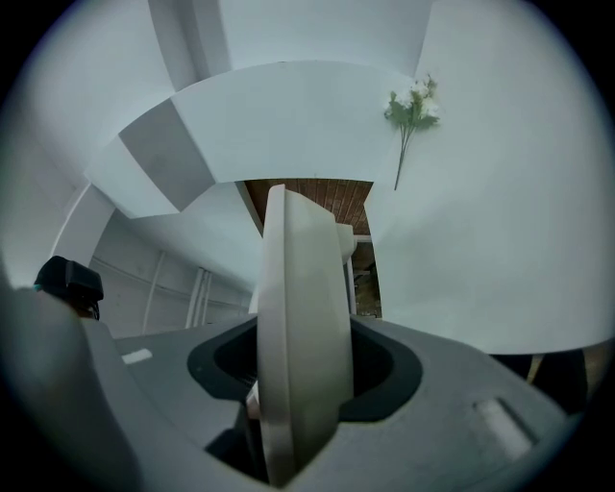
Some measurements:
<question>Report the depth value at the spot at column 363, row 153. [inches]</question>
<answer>17.9 in</answer>
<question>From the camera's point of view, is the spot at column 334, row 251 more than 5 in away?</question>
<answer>no</answer>
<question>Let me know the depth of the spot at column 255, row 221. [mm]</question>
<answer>988 mm</answer>
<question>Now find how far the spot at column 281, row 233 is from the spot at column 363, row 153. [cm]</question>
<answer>52.7 cm</answer>
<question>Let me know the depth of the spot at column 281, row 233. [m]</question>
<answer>0.098 m</answer>
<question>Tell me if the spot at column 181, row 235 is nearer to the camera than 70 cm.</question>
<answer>no</answer>
